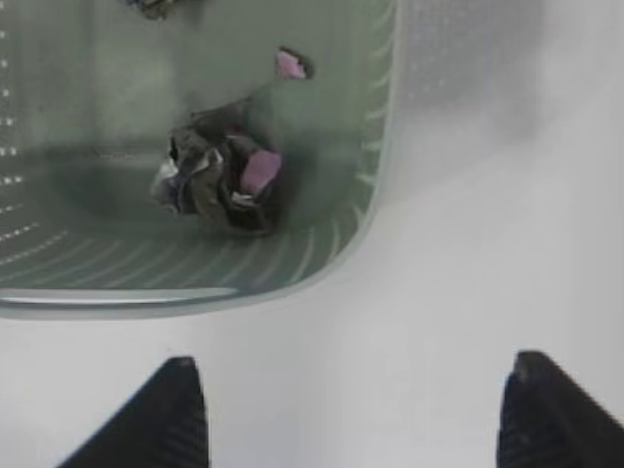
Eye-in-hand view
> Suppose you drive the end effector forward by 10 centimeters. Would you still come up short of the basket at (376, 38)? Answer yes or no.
Yes.
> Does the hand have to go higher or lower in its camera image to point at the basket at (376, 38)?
Up.
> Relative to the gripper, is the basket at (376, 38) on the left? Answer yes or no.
No.
